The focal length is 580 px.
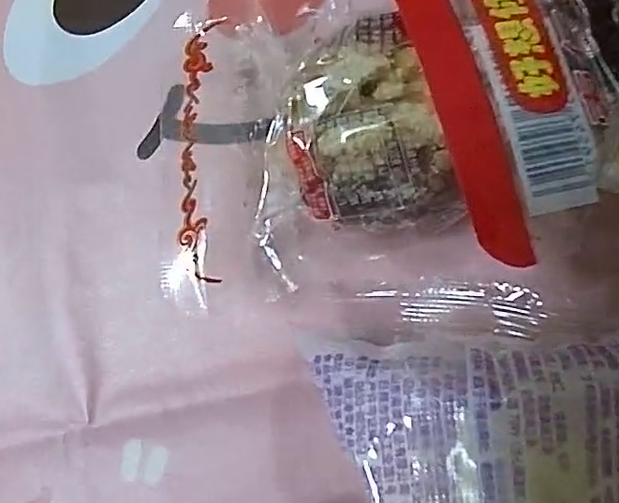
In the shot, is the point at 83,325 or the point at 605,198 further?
the point at 83,325

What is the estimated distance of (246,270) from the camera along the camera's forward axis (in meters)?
0.140

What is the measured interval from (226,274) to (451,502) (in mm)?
77

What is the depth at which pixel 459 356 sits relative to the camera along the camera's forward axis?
106mm

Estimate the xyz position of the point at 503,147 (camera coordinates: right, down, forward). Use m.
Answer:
(0.033, -0.019, 0.097)

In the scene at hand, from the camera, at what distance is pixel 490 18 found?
0.101 m

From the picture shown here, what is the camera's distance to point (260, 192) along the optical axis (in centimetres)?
14.2

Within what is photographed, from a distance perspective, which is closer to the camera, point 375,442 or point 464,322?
point 375,442

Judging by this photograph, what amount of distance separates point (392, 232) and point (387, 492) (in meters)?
0.060

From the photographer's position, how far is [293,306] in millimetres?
136

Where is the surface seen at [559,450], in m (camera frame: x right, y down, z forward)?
(0.043, 0.034, 0.088)

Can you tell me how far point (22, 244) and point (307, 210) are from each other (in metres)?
0.088

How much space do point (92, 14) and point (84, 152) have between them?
4.8 cm

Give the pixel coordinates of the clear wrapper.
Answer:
(501, 487)

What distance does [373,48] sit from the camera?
11.3cm

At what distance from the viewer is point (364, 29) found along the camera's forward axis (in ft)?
0.386

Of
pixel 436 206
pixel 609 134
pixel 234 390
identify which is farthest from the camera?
pixel 234 390

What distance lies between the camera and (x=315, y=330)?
0.441 ft
